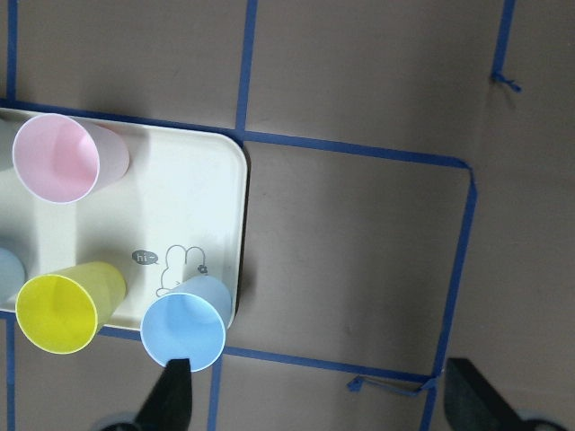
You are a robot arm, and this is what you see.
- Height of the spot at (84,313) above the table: 1.2 in.
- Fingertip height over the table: 11.0 in.
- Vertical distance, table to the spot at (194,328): 0.9 in.
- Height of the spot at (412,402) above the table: 0.0 in.
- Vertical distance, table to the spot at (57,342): 3.0 in.
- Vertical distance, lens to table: 16.8 in.
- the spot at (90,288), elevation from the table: 2.9 in.
